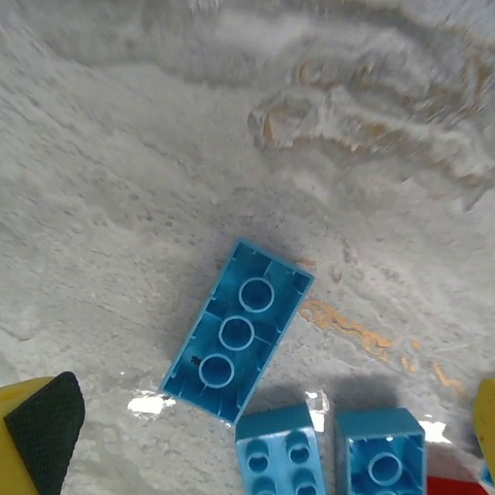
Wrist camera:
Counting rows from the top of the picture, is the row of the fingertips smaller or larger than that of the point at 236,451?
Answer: smaller
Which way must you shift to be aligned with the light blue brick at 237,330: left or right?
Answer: left
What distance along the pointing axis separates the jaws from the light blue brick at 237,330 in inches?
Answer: 2
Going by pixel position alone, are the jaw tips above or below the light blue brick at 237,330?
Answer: below
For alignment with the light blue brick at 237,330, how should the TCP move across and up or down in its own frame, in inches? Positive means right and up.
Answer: [-1, -1]
